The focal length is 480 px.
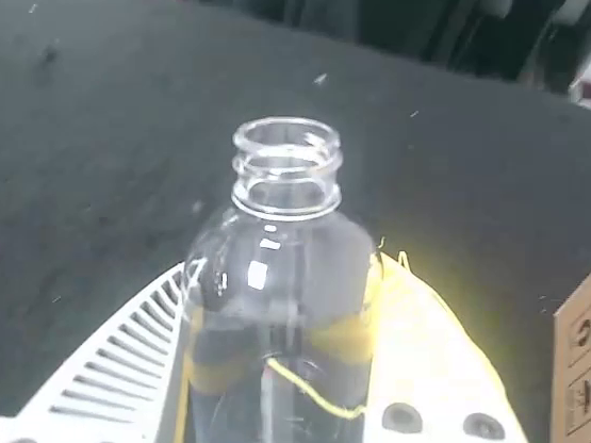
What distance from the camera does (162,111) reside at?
36.9cm

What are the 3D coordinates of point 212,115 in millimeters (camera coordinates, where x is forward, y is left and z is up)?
(369, 64, 82)

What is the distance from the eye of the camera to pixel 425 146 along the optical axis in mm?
358

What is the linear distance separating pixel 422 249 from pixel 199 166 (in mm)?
155

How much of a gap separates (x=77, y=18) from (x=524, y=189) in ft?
1.405

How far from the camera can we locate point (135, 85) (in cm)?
39.0

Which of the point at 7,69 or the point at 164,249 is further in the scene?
the point at 7,69

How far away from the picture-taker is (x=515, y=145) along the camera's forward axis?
363 millimetres

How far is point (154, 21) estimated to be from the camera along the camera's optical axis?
18.36 inches

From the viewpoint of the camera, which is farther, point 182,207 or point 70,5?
point 70,5

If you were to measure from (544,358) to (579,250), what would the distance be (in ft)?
0.261

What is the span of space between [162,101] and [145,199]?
0.363 ft

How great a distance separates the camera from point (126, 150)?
334mm

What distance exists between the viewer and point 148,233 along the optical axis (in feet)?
0.934

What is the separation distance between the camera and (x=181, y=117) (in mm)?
365

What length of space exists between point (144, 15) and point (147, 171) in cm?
23.7

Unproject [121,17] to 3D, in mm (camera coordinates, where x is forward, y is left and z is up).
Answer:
(468, 171, 201)

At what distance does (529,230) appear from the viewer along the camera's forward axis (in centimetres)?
30.5

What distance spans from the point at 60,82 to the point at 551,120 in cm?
39.5

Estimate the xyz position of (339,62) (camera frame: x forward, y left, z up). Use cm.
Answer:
(43.4, -3.9, 14.4)

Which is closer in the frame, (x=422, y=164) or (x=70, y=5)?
(x=422, y=164)
